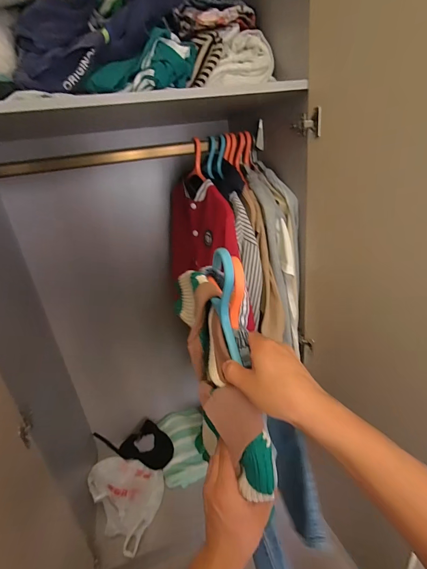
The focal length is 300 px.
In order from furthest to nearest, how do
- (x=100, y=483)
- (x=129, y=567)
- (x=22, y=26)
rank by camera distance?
1. (x=100, y=483)
2. (x=129, y=567)
3. (x=22, y=26)

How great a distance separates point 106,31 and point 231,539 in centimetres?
90.0

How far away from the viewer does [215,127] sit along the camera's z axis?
1.10m

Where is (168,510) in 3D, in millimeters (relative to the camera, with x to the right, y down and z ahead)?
(-172, 858, 1128)

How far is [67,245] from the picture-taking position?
116.7 cm

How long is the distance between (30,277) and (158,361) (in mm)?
667

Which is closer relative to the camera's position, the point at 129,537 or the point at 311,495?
the point at 311,495

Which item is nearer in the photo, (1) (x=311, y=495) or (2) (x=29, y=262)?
(1) (x=311, y=495)

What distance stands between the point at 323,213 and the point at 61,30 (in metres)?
0.76

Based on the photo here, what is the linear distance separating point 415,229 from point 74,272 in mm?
1162

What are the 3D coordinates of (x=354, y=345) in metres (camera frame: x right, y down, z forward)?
(0.387, 0.169, 0.815)

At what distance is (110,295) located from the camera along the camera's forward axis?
4.347 feet

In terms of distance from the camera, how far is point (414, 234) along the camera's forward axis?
69.5 cm

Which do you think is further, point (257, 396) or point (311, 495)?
point (311, 495)

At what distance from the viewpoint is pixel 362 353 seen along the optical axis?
79.6cm

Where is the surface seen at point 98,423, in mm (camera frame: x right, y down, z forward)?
(-535, 646, 1381)

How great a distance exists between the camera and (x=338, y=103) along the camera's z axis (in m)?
0.77

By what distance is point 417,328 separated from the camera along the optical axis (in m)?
0.69

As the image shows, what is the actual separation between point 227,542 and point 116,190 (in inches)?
45.01

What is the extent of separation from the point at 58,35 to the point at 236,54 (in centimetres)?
39.7

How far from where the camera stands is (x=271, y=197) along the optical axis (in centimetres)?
81.2

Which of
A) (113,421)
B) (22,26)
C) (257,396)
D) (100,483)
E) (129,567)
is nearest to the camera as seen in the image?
(257,396)

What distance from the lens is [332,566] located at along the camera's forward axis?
1038mm
